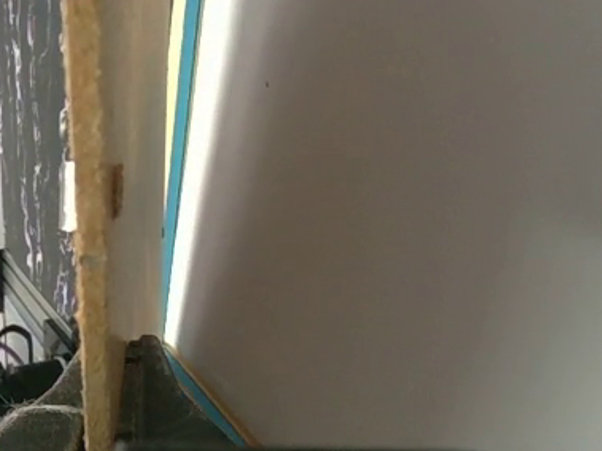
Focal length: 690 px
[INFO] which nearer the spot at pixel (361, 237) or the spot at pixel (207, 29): the spot at pixel (361, 237)
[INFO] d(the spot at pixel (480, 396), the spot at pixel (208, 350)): 20.7 cm
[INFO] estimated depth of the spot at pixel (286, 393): 37.5 cm
